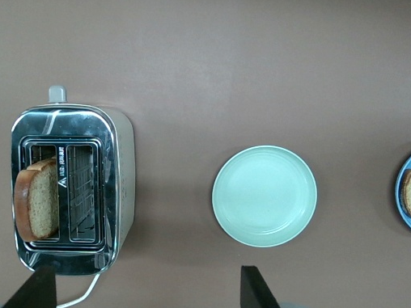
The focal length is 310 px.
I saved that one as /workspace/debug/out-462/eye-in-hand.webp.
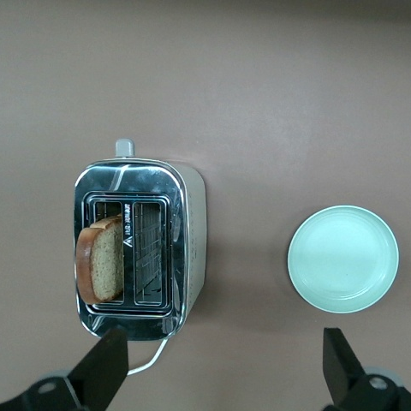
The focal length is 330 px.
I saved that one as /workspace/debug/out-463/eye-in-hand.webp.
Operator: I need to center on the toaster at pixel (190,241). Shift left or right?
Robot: Left
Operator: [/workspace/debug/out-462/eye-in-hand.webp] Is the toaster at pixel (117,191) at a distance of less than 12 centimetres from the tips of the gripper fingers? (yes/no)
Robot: No
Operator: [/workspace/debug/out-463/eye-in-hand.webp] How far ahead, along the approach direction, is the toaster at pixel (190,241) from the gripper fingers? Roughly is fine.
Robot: About 29 centimetres
